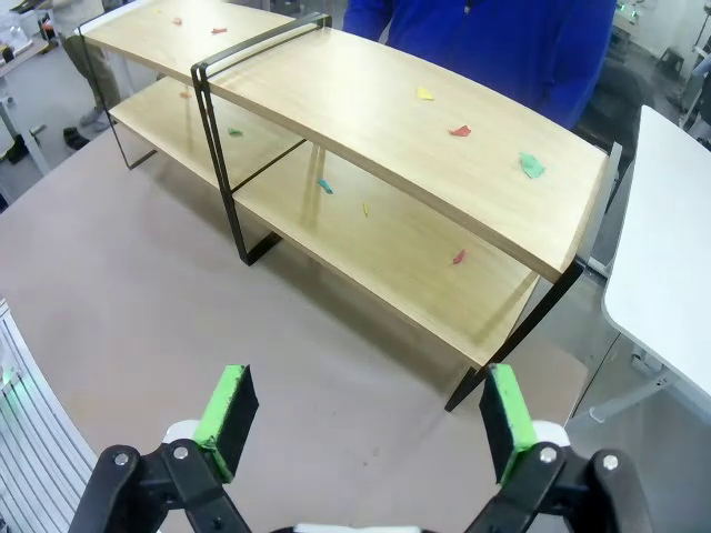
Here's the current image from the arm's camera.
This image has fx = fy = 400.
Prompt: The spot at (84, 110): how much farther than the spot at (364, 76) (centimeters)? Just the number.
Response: 177.8

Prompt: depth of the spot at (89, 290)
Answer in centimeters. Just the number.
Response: 60.8

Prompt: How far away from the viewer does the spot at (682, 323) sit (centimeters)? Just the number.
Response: 65.5

